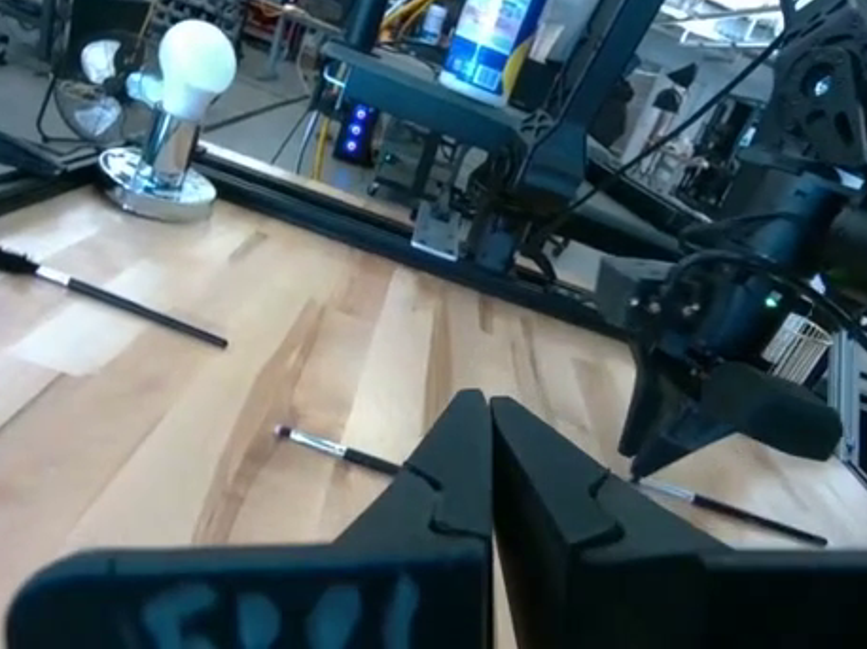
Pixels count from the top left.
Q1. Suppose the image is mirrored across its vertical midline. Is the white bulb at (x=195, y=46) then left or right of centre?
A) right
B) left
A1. A

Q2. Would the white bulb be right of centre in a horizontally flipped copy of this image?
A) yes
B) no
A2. A

